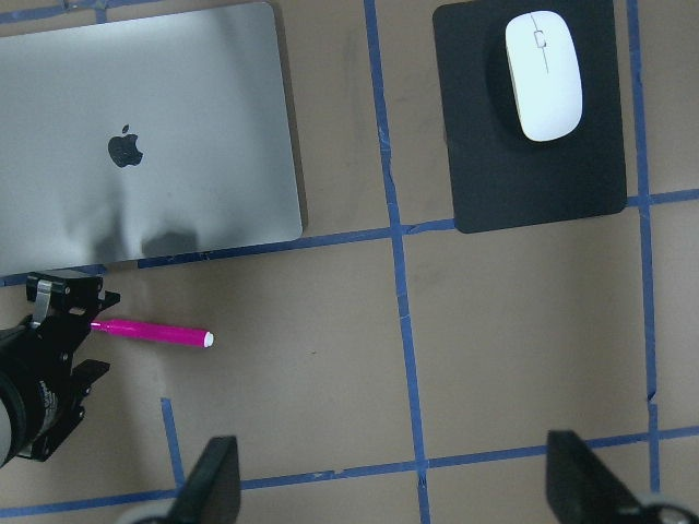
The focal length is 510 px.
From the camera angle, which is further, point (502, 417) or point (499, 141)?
point (502, 417)

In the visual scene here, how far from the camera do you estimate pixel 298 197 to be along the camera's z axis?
0.48 meters

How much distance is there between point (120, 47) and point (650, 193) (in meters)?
0.51

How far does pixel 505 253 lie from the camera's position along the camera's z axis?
49.1 centimetres

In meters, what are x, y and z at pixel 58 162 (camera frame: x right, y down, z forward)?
(-0.272, -0.093, 0.471)

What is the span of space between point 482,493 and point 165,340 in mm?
357

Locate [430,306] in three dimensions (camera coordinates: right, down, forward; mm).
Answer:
(77, 43, 497)

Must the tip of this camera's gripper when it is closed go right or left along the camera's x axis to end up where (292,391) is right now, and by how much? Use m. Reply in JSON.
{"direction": "left", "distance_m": 0.071}

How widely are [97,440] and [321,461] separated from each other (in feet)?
0.75

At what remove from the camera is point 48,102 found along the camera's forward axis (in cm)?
46.3

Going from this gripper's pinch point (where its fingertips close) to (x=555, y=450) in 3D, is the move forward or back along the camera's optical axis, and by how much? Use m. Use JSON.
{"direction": "back", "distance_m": 0.022}

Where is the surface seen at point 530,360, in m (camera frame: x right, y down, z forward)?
(0.178, 0.098, 0.506)

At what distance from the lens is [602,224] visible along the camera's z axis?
1.599 feet

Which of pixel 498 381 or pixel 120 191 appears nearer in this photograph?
pixel 120 191

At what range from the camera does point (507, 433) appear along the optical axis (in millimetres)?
517

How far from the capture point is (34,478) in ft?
1.71

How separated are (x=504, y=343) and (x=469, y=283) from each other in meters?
0.07

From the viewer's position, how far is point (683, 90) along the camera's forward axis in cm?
47.0

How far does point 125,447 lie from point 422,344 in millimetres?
319

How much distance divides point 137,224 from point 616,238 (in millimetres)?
458

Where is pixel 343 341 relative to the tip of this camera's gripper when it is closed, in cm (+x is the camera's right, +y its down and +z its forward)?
(-2.0, 2.1, 34.2)

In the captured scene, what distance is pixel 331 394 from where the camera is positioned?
51.0 centimetres

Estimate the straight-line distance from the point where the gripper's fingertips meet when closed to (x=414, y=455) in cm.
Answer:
38.9

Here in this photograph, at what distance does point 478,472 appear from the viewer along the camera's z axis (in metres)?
0.52
